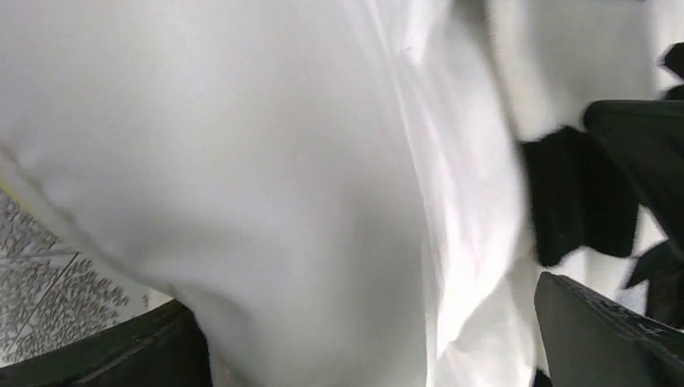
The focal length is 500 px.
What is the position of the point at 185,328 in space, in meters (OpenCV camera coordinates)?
(-0.033, 0.029, 0.110)

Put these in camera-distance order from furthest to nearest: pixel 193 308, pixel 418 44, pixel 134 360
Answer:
pixel 418 44 > pixel 193 308 > pixel 134 360

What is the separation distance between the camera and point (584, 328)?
103 millimetres

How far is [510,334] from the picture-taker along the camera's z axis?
23.7 cm

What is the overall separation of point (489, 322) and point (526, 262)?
0.04 m

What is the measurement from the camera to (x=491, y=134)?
0.21 m

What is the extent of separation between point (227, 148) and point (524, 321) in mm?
188

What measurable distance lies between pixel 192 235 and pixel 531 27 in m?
0.17

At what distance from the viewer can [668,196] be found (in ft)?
0.62

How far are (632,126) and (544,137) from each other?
0.130 ft

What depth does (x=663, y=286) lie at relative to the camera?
55.9 cm

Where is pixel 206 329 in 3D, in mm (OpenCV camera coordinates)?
(-29, 30, 112)

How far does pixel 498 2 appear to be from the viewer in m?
0.20

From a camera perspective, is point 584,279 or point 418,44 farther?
point 584,279

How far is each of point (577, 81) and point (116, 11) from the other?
202mm

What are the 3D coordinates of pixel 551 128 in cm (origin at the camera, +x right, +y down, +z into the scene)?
(9.9, -3.1, 22.6)

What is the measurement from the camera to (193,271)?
11.3cm

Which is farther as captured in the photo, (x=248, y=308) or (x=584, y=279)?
(x=584, y=279)

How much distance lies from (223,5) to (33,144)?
5.0 centimetres

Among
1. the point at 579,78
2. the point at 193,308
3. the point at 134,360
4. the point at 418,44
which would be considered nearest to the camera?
the point at 134,360

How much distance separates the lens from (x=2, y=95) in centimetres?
10.0

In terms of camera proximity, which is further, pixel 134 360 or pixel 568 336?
pixel 568 336

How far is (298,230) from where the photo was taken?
127 millimetres
